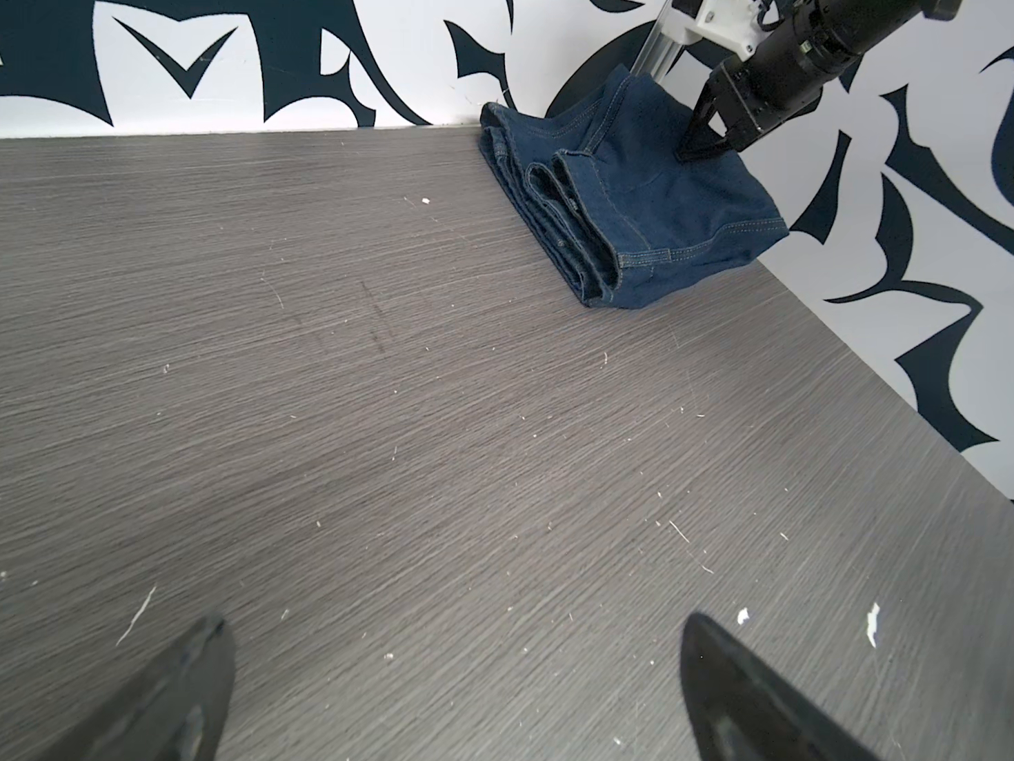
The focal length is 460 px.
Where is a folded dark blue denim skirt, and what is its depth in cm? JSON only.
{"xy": [630, 208], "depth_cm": 46.3}
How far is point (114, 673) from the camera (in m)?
0.190
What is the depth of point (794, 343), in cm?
49.3
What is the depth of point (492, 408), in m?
0.323
